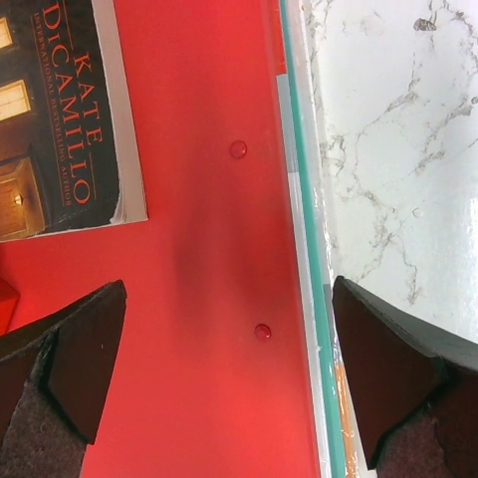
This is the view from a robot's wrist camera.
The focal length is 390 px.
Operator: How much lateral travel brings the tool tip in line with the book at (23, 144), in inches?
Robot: left: 4.4
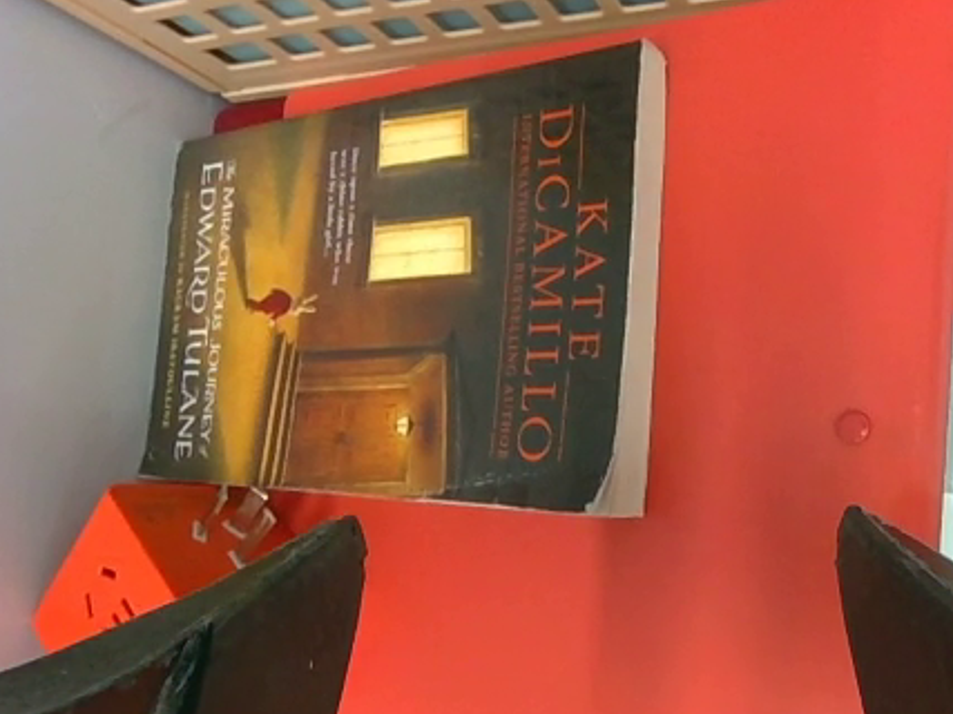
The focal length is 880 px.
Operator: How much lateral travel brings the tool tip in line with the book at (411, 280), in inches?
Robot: left: 2.3
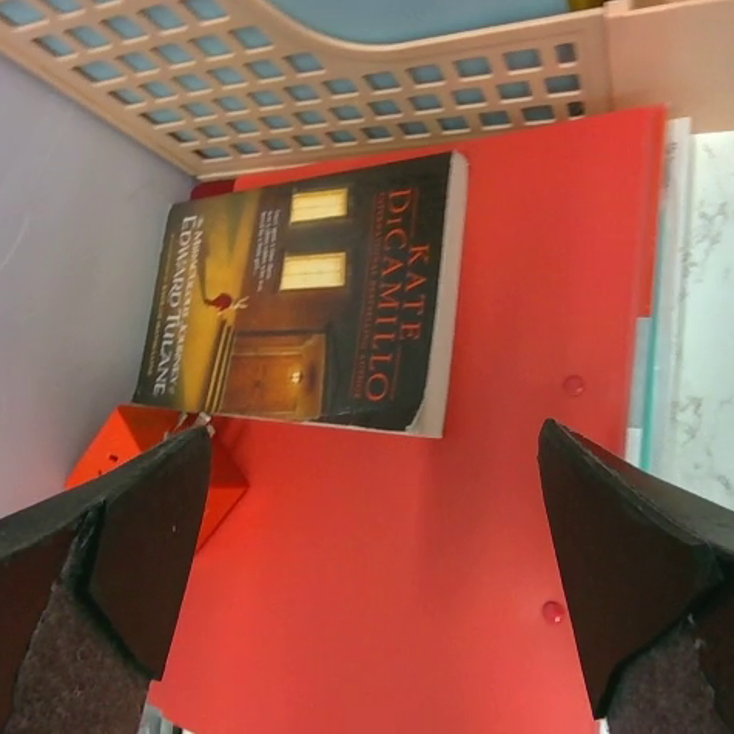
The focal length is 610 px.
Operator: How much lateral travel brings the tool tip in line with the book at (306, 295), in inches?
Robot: left: 1.4
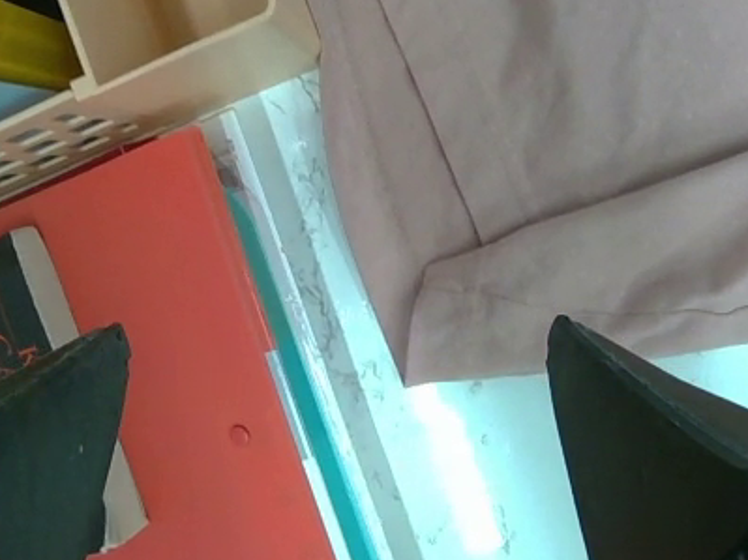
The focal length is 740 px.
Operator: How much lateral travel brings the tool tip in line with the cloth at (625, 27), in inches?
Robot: right: 4.3
